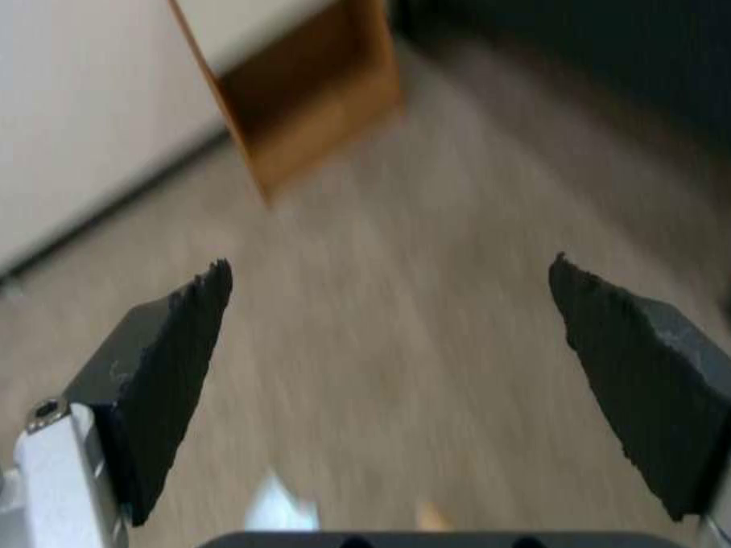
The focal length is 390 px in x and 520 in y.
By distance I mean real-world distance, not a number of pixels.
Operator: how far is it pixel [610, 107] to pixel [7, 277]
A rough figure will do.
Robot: My estimate is 163 cm.
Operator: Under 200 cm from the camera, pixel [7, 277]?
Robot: yep
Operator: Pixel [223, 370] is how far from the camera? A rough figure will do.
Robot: The depth is 74 cm.
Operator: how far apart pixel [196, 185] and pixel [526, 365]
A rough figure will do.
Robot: About 97 cm apart.
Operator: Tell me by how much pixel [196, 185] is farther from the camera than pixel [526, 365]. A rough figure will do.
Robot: My estimate is 56 cm.
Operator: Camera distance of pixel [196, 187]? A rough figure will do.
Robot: Depth: 112 cm.
